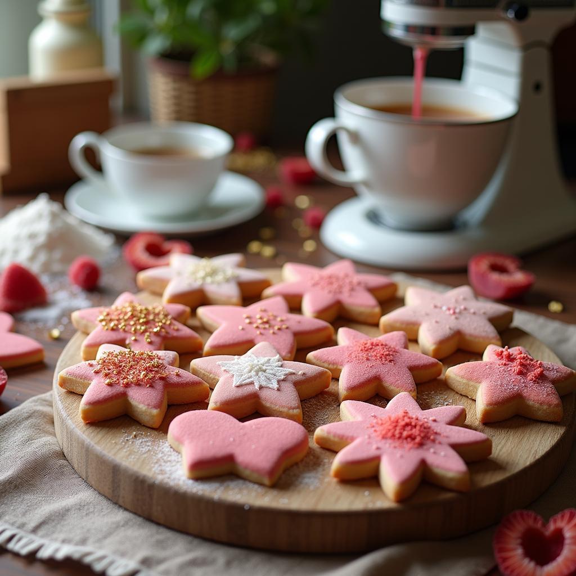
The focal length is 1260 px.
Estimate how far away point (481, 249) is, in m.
0.869
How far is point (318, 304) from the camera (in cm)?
74.8
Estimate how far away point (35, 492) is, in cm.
64.7
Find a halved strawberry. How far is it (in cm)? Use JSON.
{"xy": [152, 250], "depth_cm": 84.8}
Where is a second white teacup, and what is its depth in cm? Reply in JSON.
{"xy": [156, 165], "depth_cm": 87.2}
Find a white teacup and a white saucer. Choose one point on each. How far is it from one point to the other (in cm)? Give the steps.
White teacup: at (414, 148), depth ~ 83.1 cm
White saucer: at (207, 220), depth ~ 90.9 cm
Offset across the image ~ 14.8 cm
Depth offset = 90.9 - 83.1 = 7.8 cm
Straight-line distance = sqrt(offset across the image**2 + depth offset**2) = sqrt(14.8**2 + 7.8**2) = 16.7 cm
